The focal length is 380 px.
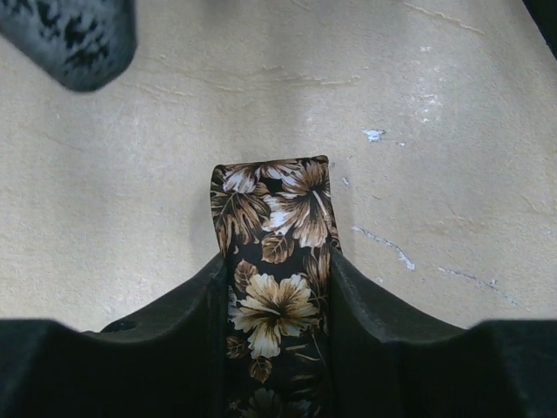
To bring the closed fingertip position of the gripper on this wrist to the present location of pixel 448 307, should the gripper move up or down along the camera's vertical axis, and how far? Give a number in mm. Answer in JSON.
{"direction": "down", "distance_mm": 23}

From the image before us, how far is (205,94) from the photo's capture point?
0.517 feet

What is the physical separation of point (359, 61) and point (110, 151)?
0.110 m

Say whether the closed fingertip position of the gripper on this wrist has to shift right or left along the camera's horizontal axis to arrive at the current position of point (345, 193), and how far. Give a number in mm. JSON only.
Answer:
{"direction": "right", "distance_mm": 27}

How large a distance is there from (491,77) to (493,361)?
15.9 centimetres

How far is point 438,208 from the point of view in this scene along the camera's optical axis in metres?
0.155

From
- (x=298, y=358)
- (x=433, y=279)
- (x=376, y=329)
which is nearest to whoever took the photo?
(x=376, y=329)

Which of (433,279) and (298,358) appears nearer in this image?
(298,358)

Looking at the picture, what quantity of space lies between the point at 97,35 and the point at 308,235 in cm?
8.2

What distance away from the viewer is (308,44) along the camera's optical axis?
159 mm

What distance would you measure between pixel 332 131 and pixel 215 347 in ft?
0.323

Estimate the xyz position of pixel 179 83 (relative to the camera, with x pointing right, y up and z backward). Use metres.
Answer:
(-0.041, 0.052, -0.158)

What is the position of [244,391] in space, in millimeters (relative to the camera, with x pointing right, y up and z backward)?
(-10, -54, -112)

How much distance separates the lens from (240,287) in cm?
11.7

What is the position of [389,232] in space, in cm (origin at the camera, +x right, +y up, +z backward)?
(4.5, -0.9, -15.4)

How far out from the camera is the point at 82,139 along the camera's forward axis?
0.514ft

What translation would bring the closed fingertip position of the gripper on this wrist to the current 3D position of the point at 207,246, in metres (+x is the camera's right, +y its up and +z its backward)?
(-0.029, 0.002, -0.004)

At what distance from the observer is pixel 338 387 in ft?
0.336

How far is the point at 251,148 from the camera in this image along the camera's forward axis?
0.513ft

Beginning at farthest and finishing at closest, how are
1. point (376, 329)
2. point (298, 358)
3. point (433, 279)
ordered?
point (433, 279)
point (298, 358)
point (376, 329)

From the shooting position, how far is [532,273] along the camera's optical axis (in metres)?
0.153

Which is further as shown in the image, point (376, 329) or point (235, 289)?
point (235, 289)

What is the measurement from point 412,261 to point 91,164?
137 mm

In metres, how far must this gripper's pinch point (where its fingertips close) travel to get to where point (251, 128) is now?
0.053

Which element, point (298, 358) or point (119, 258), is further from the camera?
point (119, 258)

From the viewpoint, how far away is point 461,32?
0.523 feet

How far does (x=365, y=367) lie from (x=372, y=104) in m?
0.117
